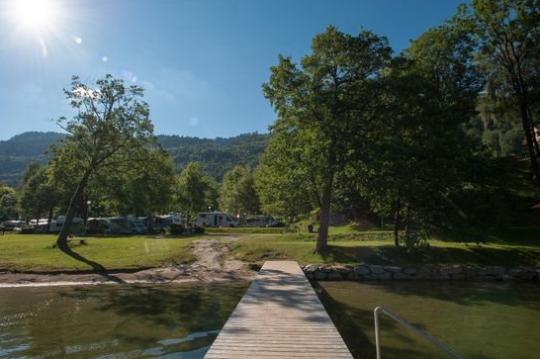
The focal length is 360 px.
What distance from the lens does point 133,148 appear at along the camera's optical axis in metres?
27.1

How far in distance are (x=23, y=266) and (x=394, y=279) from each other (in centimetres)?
2047

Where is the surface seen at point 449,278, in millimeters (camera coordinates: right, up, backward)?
(9833, -5410, -19772)

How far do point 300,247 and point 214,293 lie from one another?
29.7 ft

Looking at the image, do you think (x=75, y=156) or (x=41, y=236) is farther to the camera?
(x=41, y=236)

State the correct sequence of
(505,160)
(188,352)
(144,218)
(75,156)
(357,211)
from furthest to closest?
1. (144,218)
2. (357,211)
3. (505,160)
4. (75,156)
5. (188,352)

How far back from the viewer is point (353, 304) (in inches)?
545

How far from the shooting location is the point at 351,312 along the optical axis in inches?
496

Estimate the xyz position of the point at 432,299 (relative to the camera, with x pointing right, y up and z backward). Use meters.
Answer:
(6.72, -4.94, -14.91)

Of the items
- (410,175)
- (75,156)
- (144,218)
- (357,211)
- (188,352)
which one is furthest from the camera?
(144,218)

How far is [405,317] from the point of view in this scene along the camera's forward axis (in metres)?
11.8

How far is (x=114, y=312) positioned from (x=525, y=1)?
3285cm

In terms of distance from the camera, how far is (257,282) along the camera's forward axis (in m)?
14.3

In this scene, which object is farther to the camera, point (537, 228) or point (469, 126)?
point (469, 126)

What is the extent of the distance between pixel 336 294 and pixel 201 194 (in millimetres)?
49718

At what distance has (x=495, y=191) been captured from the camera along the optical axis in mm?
24811

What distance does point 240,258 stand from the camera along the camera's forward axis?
23363 mm

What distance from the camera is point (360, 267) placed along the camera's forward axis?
20.0m

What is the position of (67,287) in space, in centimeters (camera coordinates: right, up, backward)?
(-957, -510, -1699)

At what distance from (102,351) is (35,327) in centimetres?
342

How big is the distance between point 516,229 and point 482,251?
754 cm

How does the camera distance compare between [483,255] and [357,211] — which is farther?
[357,211]

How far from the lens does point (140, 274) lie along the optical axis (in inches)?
780
